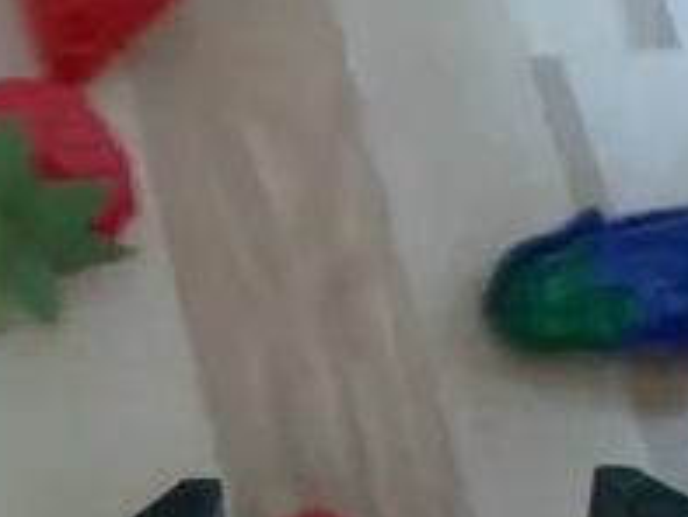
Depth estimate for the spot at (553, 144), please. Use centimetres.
The range from the camera to the spot at (553, 144) is 24.7 cm.
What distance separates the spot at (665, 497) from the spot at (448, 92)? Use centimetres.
A string stretched from the spot at (665, 497) to the spot at (448, 92) would measure 15.2 cm.
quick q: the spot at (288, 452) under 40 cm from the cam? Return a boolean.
True
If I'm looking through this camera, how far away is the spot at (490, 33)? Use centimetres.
The z-distance from the camera to the spot at (490, 33) is 25.0 cm.
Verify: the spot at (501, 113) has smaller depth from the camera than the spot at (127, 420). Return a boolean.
False
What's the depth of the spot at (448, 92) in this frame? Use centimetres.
The depth at the spot at (448, 92) is 24.0 cm.
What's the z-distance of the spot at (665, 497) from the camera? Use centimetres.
The camera sees the spot at (665, 497) at a depth of 9.9 cm.
